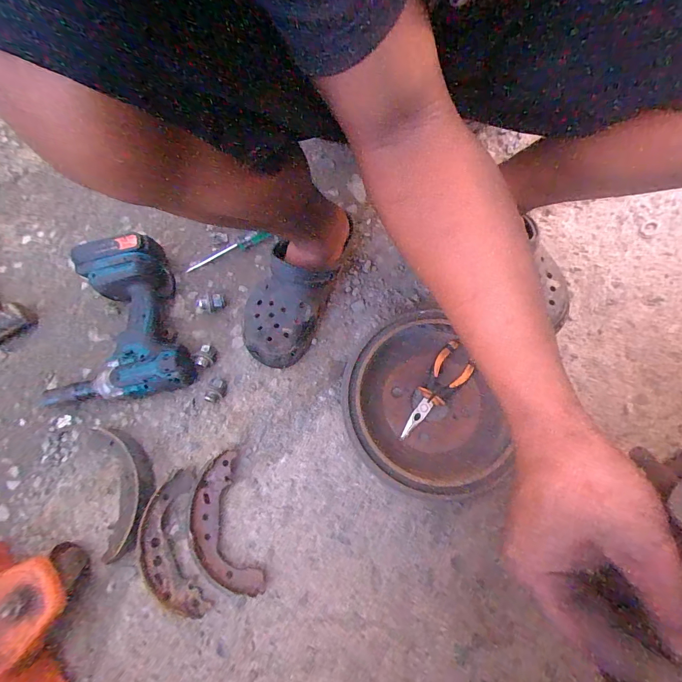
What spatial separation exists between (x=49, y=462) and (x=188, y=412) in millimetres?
197

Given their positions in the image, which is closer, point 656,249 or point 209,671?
point 209,671

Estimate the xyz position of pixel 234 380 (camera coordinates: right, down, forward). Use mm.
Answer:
(-158, 59, 544)

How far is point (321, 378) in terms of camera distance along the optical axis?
1.784 ft

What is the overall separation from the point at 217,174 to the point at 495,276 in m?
0.290

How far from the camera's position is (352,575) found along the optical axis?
46.5 centimetres

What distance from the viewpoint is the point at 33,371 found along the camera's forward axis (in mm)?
556

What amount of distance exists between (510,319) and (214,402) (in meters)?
0.434

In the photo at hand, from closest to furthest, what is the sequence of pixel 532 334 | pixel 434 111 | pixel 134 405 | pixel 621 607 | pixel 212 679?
1. pixel 621 607
2. pixel 532 334
3. pixel 434 111
4. pixel 212 679
5. pixel 134 405

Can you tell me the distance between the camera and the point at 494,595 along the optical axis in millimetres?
455

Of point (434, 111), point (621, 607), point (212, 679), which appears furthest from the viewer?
point (212, 679)

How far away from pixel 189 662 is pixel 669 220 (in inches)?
36.43

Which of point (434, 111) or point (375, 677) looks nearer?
point (434, 111)

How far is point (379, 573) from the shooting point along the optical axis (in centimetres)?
46.5

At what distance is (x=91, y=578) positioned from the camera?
0.455 m

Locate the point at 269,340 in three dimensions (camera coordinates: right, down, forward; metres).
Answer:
(-0.100, -0.001, 0.513)

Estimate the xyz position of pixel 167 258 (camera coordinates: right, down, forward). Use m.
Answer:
(-0.280, -0.132, 0.590)

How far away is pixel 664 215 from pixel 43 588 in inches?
38.82

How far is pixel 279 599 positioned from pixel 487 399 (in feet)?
1.208

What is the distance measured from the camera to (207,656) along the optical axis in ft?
1.436

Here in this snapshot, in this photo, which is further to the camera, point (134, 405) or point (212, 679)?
point (134, 405)

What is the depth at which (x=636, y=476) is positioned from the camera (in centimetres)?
17.6

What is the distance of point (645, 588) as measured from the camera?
0.531ft
